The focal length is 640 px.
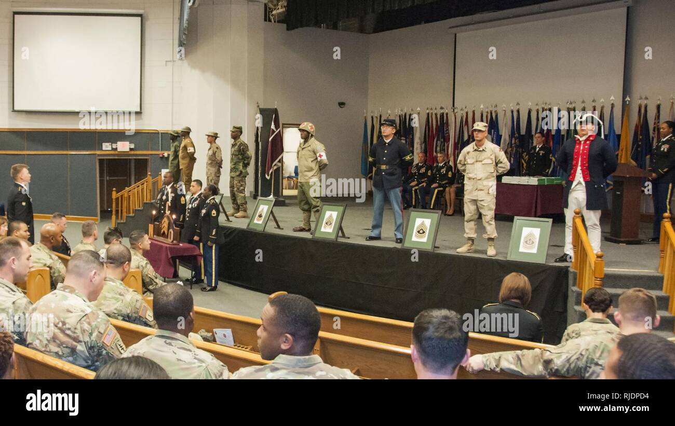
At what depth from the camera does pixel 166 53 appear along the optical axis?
47.3 ft

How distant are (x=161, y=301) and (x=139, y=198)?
11607 millimetres

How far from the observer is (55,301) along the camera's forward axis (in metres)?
3.22

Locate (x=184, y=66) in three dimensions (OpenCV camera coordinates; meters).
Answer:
(-3.44, -3.29, 14.45)

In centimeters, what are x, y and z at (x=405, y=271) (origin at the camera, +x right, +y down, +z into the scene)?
(76, 65, 716)

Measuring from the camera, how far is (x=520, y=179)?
32.8ft

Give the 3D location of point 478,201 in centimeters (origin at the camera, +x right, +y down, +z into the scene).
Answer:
(151, -13, 688)

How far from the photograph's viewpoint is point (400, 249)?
7.20 meters

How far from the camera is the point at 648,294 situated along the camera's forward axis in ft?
10.1

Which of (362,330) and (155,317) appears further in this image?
(362,330)

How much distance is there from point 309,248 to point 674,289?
13.6 ft

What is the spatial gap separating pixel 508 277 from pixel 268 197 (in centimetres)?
894

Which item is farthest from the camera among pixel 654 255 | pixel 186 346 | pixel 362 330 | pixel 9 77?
pixel 9 77

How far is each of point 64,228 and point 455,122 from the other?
8771 mm

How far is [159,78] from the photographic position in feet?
47.5

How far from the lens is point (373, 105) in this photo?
15867mm

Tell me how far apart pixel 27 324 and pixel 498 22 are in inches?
450

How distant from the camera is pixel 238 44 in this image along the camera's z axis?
14.0 meters

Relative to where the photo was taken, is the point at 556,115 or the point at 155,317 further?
the point at 556,115

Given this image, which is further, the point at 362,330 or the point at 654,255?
the point at 654,255

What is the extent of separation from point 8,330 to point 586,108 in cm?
1028

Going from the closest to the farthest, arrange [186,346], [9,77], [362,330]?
[186,346] → [362,330] → [9,77]

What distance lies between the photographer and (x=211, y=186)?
8.84 m
